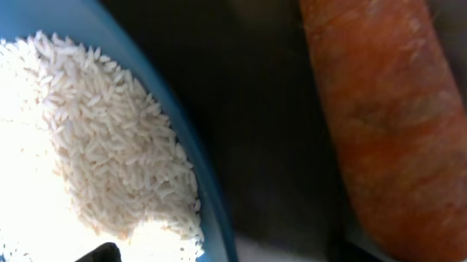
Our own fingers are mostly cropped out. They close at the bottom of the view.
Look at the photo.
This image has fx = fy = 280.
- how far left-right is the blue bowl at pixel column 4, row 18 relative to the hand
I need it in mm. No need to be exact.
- Roughly 77 mm left for the blue bowl at pixel column 4, row 18.
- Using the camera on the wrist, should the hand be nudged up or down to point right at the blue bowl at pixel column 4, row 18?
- Move up in the image.
